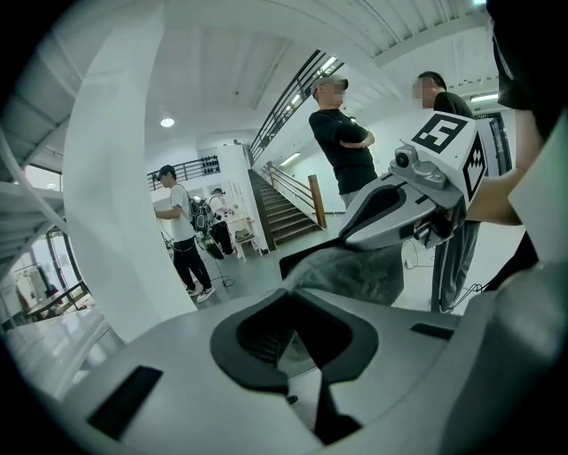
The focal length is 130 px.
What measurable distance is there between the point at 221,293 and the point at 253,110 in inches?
230.09

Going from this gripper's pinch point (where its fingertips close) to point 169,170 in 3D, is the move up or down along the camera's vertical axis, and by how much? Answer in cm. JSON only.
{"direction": "up", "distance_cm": 68.9}

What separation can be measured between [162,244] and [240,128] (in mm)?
5583

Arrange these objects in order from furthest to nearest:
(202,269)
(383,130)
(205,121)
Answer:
(205,121) → (383,130) → (202,269)

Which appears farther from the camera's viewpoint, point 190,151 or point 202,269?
point 190,151

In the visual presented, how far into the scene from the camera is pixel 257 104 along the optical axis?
3933 millimetres

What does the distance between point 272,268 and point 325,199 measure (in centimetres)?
306.7

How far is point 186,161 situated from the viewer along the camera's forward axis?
377.1cm

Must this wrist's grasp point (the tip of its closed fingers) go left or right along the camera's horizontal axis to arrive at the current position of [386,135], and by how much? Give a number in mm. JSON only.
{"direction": "right", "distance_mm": 1990}

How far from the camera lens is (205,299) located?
4.378 ft

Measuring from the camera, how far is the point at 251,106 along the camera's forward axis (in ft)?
12.872

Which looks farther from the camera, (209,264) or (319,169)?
(319,169)

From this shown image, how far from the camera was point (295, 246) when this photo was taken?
2352 mm

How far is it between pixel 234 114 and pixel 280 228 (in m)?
4.594

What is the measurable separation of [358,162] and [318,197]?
2042 mm

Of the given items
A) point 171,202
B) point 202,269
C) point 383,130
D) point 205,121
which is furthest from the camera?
point 205,121

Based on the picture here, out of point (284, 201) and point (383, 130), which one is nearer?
point (383, 130)

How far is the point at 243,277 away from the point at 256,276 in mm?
183

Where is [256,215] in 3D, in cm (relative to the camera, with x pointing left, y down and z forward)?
(50.0, -18.3, 229.7)

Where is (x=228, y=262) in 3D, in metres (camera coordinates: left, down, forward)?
(1.019, 0.652, 2.248)

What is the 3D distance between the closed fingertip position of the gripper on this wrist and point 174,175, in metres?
1.853

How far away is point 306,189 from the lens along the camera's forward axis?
3121mm

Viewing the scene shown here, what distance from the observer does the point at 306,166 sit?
13.665 feet

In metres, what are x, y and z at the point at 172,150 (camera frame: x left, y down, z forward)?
(3.809, -2.543, 3.386)

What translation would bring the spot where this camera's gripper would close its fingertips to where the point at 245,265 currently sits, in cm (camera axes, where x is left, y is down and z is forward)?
(64.8, 57.0, 193.2)

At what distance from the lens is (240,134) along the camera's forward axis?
458.0 cm

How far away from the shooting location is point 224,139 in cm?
435.0
